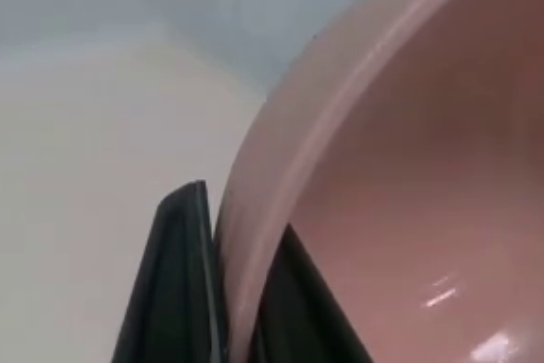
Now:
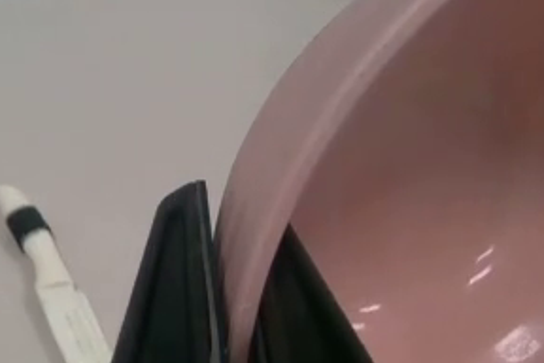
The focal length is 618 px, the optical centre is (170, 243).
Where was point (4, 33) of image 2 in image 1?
out of view
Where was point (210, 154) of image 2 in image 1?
[104, 240]
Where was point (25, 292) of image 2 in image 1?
out of view
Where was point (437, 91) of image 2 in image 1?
hidden
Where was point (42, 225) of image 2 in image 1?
out of view
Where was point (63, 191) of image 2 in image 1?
out of view
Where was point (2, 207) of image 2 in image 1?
out of view
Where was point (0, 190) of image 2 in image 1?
out of view
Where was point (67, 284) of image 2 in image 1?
out of view
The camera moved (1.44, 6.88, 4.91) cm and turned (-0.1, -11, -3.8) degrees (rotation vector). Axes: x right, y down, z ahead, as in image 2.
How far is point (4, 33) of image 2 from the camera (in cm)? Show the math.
In image 1: out of view, so can't triangulate
Depth by eye ≈ 60.6 cm
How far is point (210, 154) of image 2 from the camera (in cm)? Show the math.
In image 1: (104, 240)
Lens distortion: small
Corrected for the turn = (104, 240) rotated by (0.1, 11, 3.8) degrees = (223, 239)
Parallax in y = 239 − 154 = 85 px
Pixels from centre = 239 − 243 = -4 px
Depth = (focal length × move down − pixels from centre × move ahead) / parallax = (618 × 6.88 − (-4) × 4.91) / 85 = (4251.84 − (-19.64)) / 85 = 4271.48 / 85 = 50.3 cm
